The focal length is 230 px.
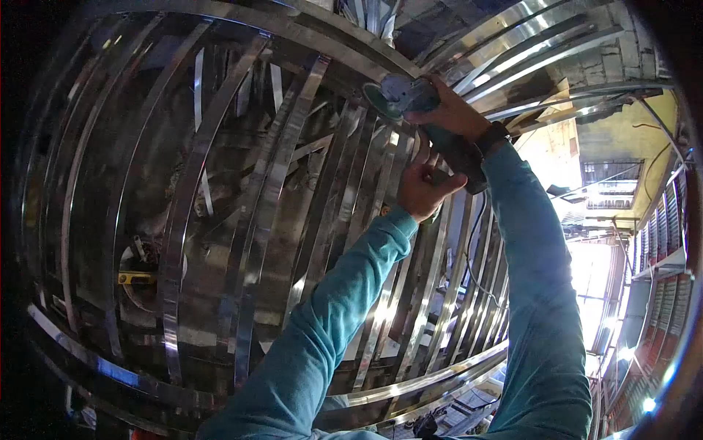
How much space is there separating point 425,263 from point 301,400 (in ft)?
1.312

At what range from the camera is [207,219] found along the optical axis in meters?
0.950

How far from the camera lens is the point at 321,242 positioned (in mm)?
406

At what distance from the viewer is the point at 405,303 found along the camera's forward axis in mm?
508

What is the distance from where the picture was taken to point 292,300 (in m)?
0.408

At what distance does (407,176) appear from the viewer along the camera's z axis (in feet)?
1.156

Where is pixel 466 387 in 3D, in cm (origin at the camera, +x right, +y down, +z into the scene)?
(46.5, 69.4, 66.6)

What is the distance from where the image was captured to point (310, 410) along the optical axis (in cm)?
17.9

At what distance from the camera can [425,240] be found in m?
0.501

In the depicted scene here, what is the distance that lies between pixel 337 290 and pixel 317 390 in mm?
143

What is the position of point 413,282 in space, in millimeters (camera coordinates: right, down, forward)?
(135, 143, 505)

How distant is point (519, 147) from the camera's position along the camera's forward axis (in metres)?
1.575

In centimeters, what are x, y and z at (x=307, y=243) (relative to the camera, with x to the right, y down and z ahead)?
(-9.2, 4.1, 42.6)

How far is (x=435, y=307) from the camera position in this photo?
532mm
